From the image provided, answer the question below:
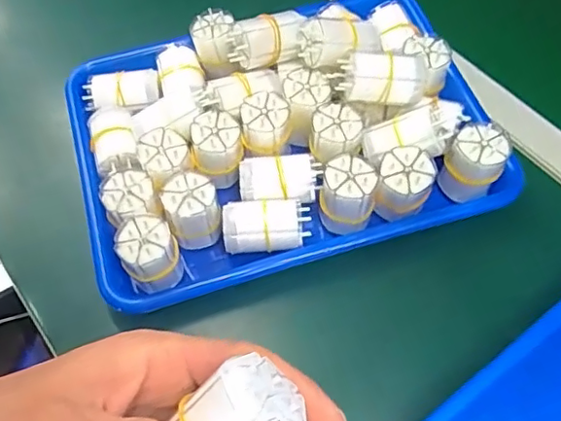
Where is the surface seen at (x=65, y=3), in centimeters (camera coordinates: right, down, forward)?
(-43.2, -41.7, 112.6)

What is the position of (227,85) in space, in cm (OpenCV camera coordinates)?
(-4.3, -10.2, 46.0)

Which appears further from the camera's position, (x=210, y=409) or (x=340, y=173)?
(x=340, y=173)

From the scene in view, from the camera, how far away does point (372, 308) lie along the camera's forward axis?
43.2 cm

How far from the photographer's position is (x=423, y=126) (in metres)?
0.427

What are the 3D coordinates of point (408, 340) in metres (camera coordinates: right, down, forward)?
(0.095, 0.096, 0.426)

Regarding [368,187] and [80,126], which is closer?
[368,187]

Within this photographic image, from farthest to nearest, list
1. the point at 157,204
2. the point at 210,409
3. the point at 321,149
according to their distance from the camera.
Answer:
the point at 321,149 > the point at 157,204 > the point at 210,409

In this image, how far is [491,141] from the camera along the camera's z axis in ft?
1.382

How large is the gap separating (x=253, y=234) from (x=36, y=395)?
0.224m

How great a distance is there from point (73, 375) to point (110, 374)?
0.046ft

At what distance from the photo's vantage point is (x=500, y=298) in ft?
1.396

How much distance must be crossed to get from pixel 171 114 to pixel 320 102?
0.386 ft

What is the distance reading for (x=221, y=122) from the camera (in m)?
0.432

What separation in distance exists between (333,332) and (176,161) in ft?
0.572

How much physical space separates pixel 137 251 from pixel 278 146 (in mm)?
142

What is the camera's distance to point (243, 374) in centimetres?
20.4

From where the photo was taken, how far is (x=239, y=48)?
1.494ft

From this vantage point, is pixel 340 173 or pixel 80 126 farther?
pixel 80 126

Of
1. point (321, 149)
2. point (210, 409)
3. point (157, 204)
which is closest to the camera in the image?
point (210, 409)

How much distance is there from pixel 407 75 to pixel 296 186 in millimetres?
117

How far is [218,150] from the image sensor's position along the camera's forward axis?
0.423m

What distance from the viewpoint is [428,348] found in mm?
422
